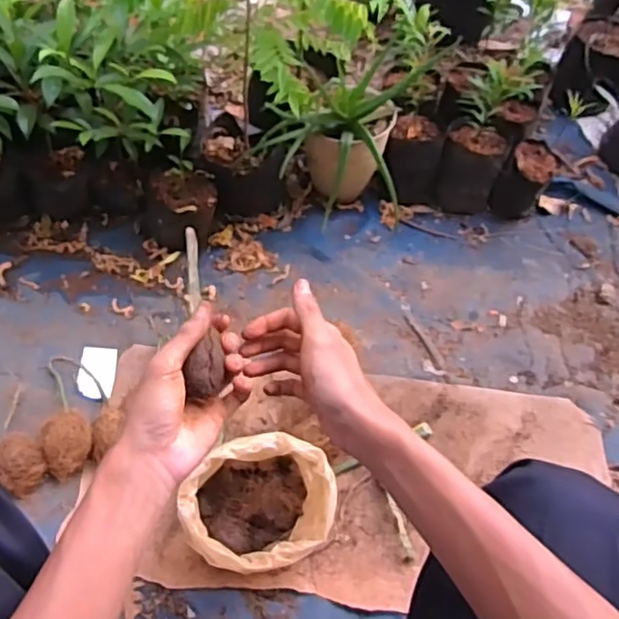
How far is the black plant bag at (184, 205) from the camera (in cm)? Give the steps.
Endpoints: (175, 169), (175, 251)
True span ~ 15.9 cm
Span in pixels = 251 - 169 = 82 px
Focal length ~ 610 px
Distance from the camera = focal length * true span / span in pixels = 610 * 15.9 / 82 = 118.3 cm
